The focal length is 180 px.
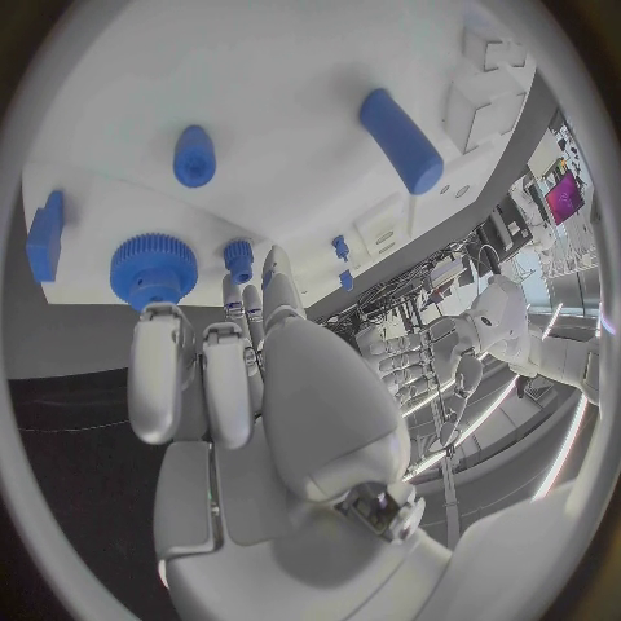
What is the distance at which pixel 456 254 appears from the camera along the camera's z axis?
1.497 feet

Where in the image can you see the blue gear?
[154, 268]
